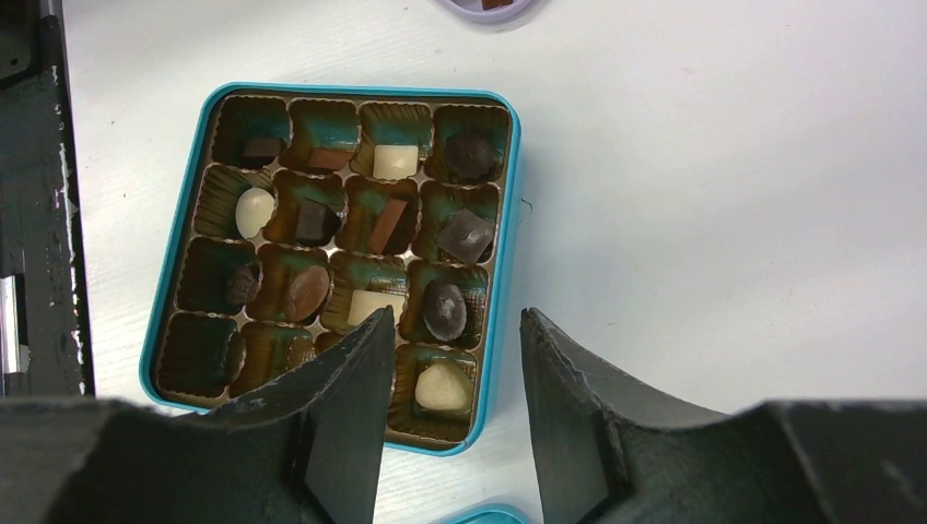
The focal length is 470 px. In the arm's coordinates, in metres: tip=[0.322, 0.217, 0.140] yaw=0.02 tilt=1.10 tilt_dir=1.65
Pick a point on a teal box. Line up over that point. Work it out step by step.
Teal box: pixel (512, 217)
Going straight down, the gripper lands at: (479, 332)
Gap right in the picture: about 0.017 m
Gap up in the picture: about 0.061 m
Picture right, in the arm's axes = (cos(yaw), sin(yaw)) = (cos(0.02), sin(0.02)) = (1.000, 0.020)
Picture up, in the arm's axes = (-sin(yaw), cos(yaw)) = (-0.020, 1.000)
Move = gap right * picture right + gap up * picture up = 0.017 * (1.000, 0.020) + 0.061 * (-0.020, 1.000) = (0.016, 0.061) m
New position = tip + move = (0.322, 0.217) + (0.016, 0.061) = (0.338, 0.278) m
Length of the move = sqrt(0.016^2 + 0.061^2) = 0.063 m
Lined up to begin with (within 0.02 m)? 0.063 >= 0.02, so no
